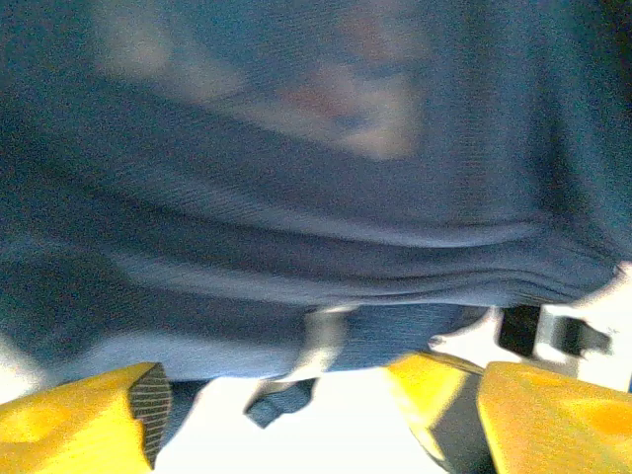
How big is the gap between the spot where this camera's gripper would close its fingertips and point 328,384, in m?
0.231

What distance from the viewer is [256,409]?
26.1 cm

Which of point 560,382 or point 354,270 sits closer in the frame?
point 560,382

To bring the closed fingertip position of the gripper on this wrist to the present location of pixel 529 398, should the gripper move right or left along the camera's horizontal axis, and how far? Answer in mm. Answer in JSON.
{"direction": "right", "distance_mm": 39}

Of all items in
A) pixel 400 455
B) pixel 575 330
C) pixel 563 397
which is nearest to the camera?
pixel 563 397

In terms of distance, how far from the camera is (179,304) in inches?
4.96

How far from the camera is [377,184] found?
0.140 meters

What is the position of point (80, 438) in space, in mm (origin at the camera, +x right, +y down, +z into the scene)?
(-38, 33, 63)

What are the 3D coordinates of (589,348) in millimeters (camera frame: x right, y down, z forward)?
(163, 67, 230)

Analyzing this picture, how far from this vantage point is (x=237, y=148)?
0.398ft

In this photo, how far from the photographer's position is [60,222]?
11.0 centimetres

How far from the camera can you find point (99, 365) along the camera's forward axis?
120 millimetres

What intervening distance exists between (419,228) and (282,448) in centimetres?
22.1

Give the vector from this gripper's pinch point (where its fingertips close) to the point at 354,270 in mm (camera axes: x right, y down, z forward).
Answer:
(12, -22, 52)

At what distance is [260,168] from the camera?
12.3 cm

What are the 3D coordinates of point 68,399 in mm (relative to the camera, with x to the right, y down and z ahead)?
(-47, 31, 73)

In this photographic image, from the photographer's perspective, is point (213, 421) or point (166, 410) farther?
point (213, 421)

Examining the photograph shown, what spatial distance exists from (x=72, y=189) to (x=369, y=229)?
0.311 feet

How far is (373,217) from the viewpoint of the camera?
139 millimetres

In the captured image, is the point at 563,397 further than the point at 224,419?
No

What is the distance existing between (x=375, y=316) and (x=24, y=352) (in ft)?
0.413

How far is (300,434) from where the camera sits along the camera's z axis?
29.6 centimetres

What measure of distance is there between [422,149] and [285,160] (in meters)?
0.052

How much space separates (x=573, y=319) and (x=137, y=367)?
0.795 ft

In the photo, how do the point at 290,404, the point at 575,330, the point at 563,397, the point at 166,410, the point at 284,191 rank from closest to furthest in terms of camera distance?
1. the point at 563,397
2. the point at 166,410
3. the point at 284,191
4. the point at 575,330
5. the point at 290,404

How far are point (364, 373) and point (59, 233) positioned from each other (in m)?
0.283

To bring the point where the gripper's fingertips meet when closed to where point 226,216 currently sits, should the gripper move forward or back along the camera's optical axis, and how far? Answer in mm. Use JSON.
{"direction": "forward", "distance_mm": 29}
